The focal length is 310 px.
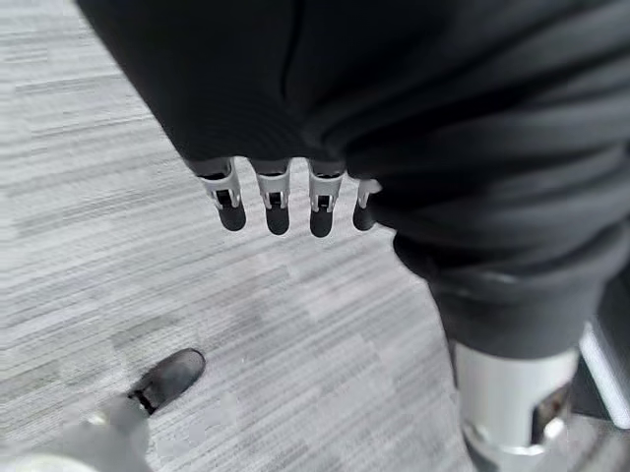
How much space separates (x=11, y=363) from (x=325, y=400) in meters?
0.55

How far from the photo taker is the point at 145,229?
58.4 centimetres

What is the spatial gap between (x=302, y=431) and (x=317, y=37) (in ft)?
2.30

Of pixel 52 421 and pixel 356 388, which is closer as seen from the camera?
pixel 52 421

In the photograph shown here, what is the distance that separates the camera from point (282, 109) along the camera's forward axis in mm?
64

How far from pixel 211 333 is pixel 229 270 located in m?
0.13

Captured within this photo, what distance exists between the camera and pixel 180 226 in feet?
1.99

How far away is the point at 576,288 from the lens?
4.3cm

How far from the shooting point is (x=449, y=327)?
64 millimetres

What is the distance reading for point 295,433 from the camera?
0.62 m

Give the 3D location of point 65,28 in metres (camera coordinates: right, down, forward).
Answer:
(-0.502, -0.458, 0.592)

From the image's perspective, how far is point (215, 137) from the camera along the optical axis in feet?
0.25

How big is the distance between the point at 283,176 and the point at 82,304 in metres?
0.55

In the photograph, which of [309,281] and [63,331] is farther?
[309,281]

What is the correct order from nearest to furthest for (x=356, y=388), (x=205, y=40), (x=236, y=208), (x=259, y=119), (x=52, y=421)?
(x=205, y=40), (x=259, y=119), (x=236, y=208), (x=52, y=421), (x=356, y=388)

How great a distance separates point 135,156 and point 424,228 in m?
0.69

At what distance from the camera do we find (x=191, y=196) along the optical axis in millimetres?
623

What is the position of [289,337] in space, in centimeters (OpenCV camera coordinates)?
(-6.3, 17.2, 65.0)

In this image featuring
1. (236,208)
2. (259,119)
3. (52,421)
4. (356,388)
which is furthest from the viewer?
(356,388)

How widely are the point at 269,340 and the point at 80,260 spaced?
372mm

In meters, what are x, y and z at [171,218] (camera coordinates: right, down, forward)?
(-0.291, -0.076, 0.603)

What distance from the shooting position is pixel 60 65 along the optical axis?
579mm
